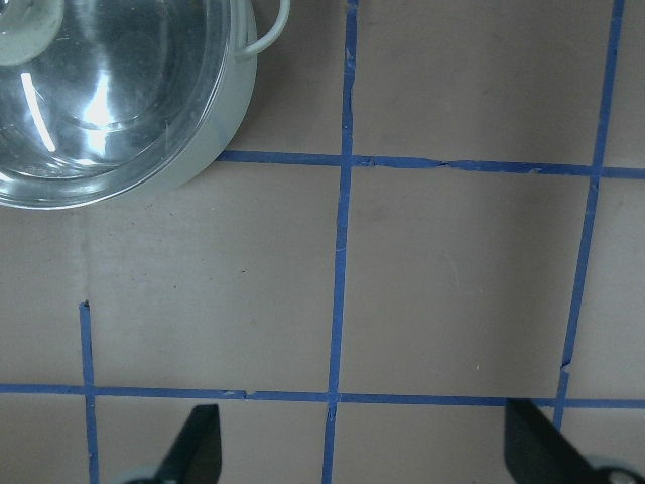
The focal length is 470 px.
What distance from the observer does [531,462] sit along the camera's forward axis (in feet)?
0.41

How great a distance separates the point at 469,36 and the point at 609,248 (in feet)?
0.80

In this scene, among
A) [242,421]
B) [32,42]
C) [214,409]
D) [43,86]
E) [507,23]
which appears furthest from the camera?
[242,421]

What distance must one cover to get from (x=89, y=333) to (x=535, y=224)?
17.45 inches

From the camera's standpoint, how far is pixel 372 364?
0.47m

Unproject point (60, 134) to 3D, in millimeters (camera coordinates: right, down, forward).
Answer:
(-212, -86, 375)

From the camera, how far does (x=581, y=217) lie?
0.45 metres

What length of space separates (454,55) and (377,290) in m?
0.23

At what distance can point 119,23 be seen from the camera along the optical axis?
1.216ft

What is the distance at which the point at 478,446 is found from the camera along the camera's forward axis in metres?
0.49

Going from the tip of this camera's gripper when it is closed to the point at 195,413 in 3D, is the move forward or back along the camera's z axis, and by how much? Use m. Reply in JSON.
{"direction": "back", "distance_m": 0.022}

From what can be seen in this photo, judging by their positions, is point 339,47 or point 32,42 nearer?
point 32,42

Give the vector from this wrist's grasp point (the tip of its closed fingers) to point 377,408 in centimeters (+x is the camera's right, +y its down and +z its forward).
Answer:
(4.2, 11.3, 31.9)

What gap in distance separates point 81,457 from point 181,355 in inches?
6.16

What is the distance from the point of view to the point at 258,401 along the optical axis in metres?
0.47

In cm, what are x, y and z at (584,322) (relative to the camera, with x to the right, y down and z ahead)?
(25.9, 8.0, 46.8)

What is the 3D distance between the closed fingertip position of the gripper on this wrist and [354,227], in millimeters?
293

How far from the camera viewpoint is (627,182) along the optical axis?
1.453 feet

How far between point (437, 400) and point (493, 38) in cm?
35.0

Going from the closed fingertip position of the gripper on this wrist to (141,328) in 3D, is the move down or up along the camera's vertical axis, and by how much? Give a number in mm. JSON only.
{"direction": "down", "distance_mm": 26}

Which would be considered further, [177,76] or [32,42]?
[177,76]

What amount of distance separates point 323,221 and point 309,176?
0.142ft

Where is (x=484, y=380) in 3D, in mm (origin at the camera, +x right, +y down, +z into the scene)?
(163, 141, 478)

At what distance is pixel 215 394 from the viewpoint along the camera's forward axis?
18.59 inches

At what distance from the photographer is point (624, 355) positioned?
18.73 inches

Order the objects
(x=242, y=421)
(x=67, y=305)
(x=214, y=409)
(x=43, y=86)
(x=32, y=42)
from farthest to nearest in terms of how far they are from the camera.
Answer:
(x=242, y=421) > (x=67, y=305) > (x=43, y=86) > (x=32, y=42) > (x=214, y=409)

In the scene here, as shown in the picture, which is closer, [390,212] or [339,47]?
[339,47]
